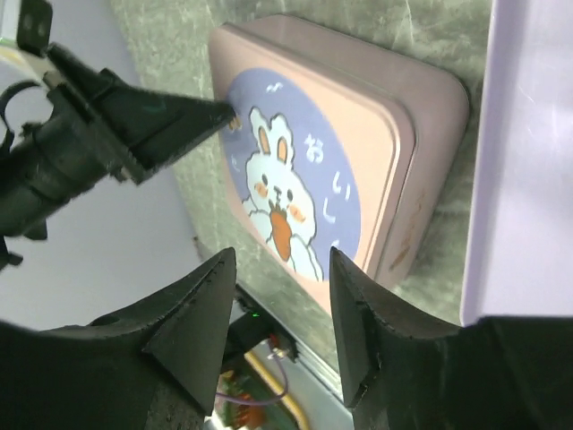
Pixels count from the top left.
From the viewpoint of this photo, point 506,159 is 18 cm away.
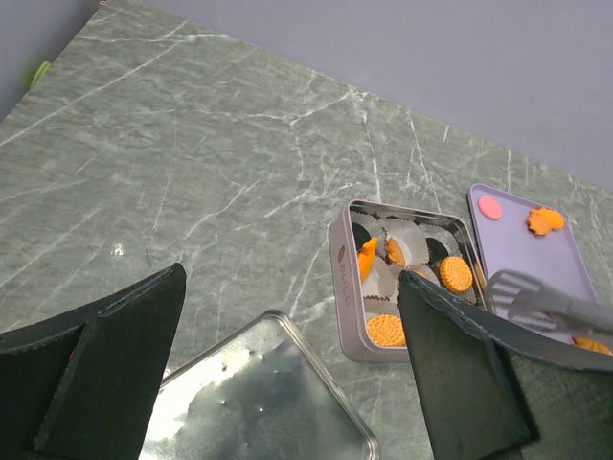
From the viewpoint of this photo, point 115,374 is 10 cm away.
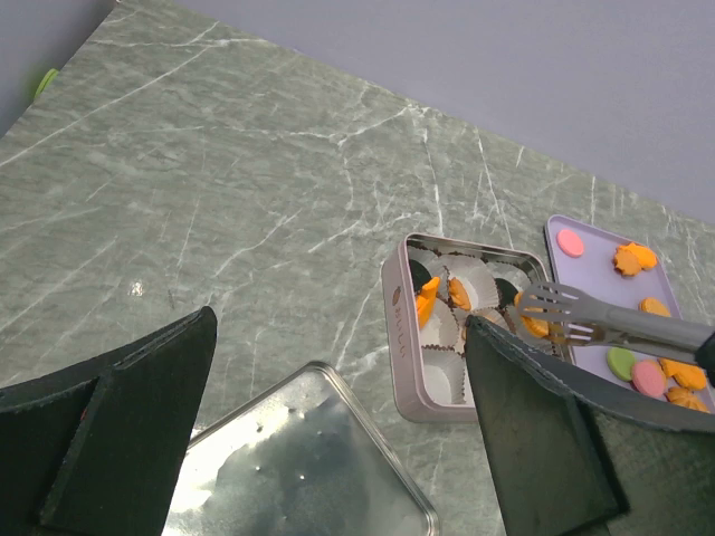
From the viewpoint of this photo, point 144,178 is 44 cm away.
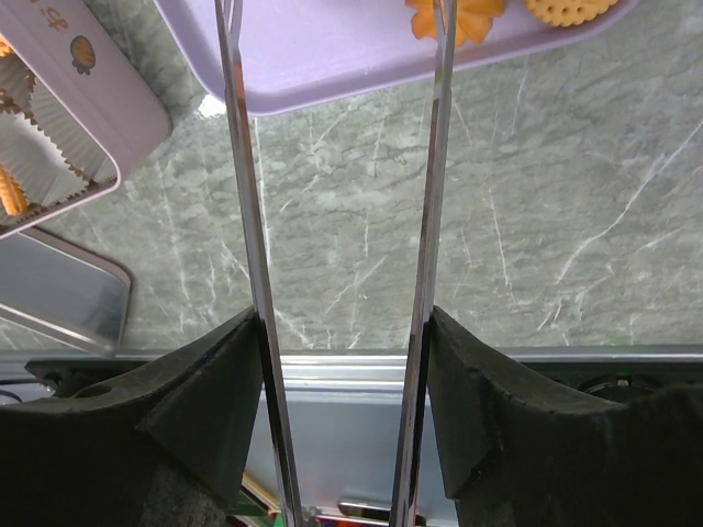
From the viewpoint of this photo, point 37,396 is 65 cm away.
